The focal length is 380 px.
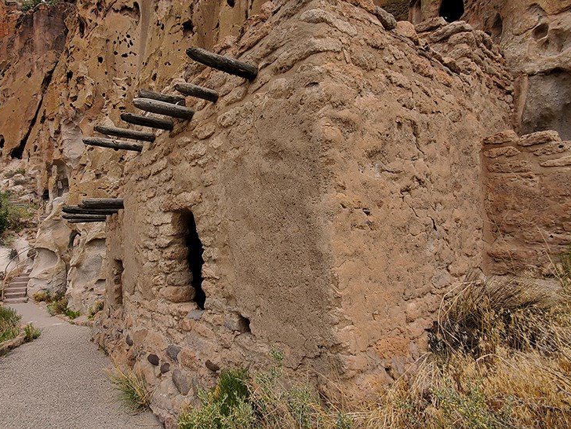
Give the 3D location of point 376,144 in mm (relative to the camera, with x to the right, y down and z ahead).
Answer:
(621, -492, 2761)

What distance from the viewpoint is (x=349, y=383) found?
230 centimetres

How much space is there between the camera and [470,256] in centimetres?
392

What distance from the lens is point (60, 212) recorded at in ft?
42.8

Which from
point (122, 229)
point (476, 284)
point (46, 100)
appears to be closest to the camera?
point (476, 284)

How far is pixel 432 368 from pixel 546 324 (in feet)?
2.92

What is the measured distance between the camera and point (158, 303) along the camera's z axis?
13.2ft

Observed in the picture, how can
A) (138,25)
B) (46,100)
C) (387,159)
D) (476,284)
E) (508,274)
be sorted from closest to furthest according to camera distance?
(387,159) → (476,284) → (508,274) → (138,25) → (46,100)

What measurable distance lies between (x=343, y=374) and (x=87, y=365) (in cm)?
434

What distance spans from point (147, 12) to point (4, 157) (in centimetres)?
1312

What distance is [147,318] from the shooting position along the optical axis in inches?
168

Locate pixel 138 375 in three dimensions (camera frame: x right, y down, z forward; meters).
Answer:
(-1.65, 1.79, 4.08)

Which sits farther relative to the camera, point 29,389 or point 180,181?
point 29,389

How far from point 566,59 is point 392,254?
4230mm

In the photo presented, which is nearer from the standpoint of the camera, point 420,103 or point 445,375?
point 445,375

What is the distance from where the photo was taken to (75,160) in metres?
14.7

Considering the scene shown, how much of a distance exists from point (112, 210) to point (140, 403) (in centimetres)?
324

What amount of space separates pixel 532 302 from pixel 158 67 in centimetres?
1024

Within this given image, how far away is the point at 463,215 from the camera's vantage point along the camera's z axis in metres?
3.81

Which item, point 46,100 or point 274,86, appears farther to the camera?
point 46,100

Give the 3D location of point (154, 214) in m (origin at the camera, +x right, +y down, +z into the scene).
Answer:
(-1.45, 0.00, 4.07)

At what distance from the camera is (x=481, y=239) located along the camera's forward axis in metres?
4.22

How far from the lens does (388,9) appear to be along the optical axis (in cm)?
911
